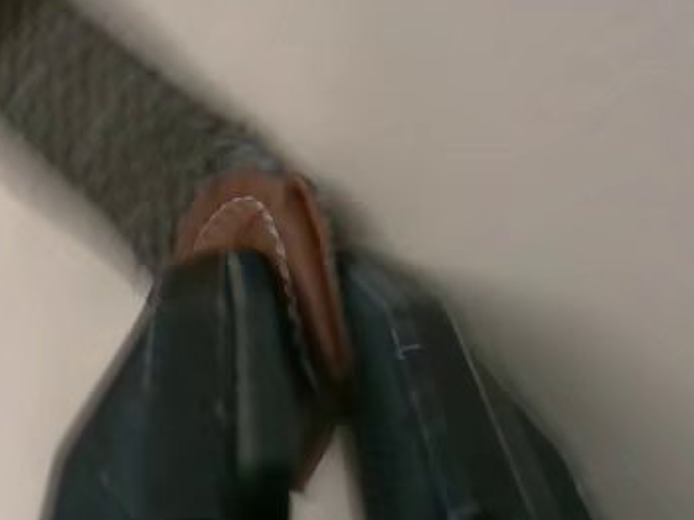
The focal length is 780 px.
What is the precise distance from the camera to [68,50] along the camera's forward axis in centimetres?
11.3

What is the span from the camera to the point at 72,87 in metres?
0.112

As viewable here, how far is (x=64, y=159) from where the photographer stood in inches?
4.48

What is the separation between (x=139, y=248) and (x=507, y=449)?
0.066m

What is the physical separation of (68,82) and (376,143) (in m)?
0.047

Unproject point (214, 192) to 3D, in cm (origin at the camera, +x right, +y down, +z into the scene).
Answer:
(-1.7, -0.9, 9.8)

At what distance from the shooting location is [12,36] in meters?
0.113

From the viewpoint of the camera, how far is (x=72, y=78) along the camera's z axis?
0.112 metres

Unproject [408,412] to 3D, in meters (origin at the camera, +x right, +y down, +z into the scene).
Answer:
(0.005, 0.013, 0.066)

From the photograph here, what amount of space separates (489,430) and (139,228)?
0.211 ft

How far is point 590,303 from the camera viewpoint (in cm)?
9.5

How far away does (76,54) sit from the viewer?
0.112 metres

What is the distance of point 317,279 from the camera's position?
8.1 centimetres

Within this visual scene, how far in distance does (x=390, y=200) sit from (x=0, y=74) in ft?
0.207

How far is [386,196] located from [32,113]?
5.5cm

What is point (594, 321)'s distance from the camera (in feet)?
0.311

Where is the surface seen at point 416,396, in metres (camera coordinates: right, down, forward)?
(0.006, 0.011, 0.067)
